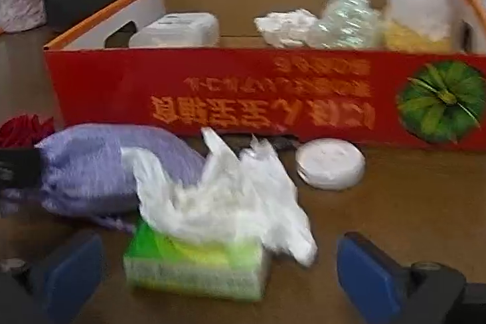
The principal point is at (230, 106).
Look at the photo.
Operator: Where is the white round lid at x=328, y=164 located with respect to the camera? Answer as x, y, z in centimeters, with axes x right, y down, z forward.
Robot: (6.4, 2.5, 28.7)
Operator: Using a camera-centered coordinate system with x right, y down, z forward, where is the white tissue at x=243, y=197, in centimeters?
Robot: (1.1, 3.5, 22.4)
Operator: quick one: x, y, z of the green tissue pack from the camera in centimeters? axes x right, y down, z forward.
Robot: (-2.5, 6.4, 21.5)
